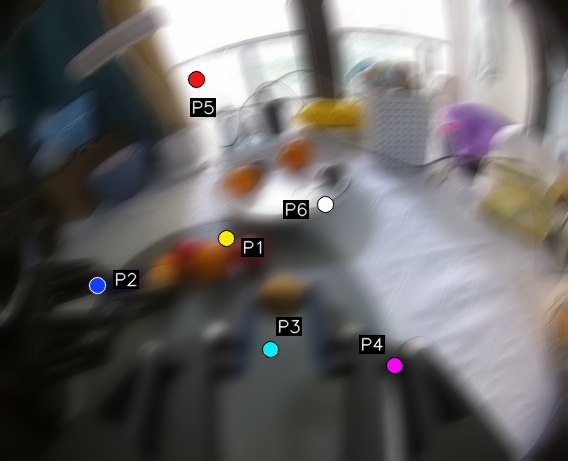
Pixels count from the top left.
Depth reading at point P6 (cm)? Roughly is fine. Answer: about 20 centimetres
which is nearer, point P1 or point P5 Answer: point P1
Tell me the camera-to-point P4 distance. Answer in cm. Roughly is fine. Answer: about 6 centimetres
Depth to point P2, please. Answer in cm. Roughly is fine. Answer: about 12 centimetres
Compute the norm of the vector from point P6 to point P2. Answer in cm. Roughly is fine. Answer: about 21 centimetres
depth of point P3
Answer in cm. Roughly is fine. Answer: about 14 centimetres
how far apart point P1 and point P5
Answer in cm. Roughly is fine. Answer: about 199 centimetres
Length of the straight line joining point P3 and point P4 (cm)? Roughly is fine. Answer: about 10 centimetres
